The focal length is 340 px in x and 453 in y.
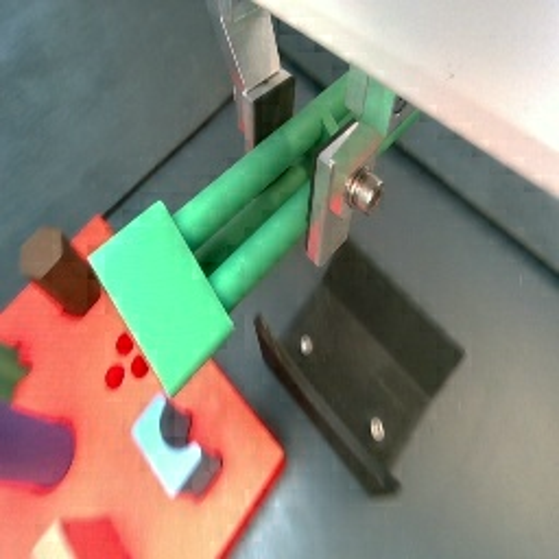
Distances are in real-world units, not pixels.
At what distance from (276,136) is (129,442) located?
193mm

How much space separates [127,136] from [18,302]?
16.2 centimetres

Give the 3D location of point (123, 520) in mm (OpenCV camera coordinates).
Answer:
(-98, 118, 223)

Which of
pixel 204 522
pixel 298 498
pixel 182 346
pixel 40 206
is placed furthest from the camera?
pixel 40 206

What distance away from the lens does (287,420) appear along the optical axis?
0.285 m

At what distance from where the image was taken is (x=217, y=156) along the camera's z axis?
1.276 ft

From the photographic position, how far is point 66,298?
256 millimetres

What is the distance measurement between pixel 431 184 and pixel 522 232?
0.292ft

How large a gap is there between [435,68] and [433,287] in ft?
0.918

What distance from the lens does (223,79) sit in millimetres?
402

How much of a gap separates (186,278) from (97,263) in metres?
0.027

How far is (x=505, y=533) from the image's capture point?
0.810 feet

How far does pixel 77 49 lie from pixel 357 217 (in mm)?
303

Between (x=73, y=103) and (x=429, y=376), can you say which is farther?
(x=73, y=103)

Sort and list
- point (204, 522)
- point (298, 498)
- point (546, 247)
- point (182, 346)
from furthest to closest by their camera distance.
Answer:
point (546, 247), point (298, 498), point (204, 522), point (182, 346)

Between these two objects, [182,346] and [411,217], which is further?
[411,217]

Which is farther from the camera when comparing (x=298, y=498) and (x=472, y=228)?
(x=472, y=228)

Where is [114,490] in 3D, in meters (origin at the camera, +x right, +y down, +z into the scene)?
(-0.107, 0.106, 0.229)

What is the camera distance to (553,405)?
27.4 centimetres

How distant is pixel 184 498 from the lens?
0.225 metres

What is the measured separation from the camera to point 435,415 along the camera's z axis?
0.912 feet

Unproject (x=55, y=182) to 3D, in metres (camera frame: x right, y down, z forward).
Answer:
(-0.217, -0.074, 0.338)

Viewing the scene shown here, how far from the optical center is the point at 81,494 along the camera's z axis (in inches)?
9.04
